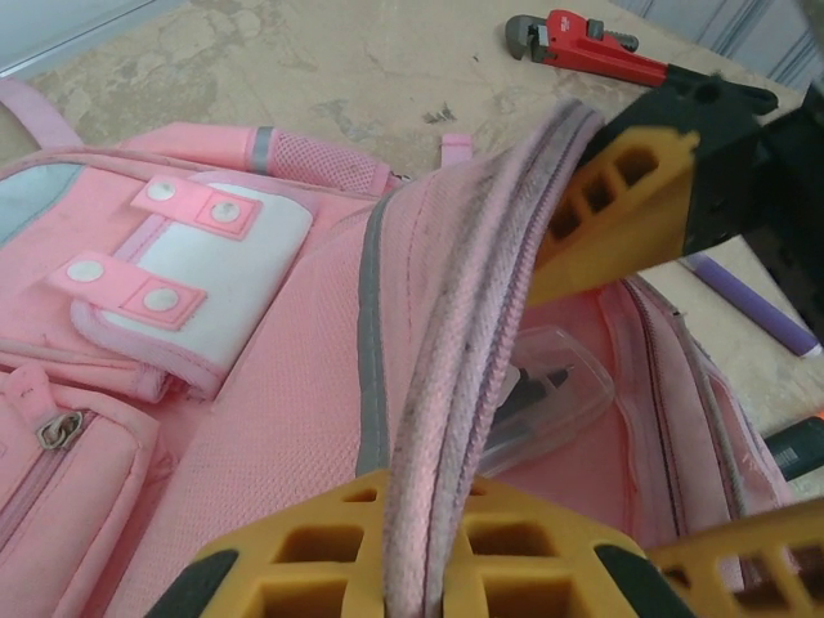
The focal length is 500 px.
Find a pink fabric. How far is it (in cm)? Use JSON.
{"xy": [23, 102], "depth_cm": 38.2}
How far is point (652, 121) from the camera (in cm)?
13.0
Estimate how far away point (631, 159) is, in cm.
13.3
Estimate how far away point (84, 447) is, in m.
0.20
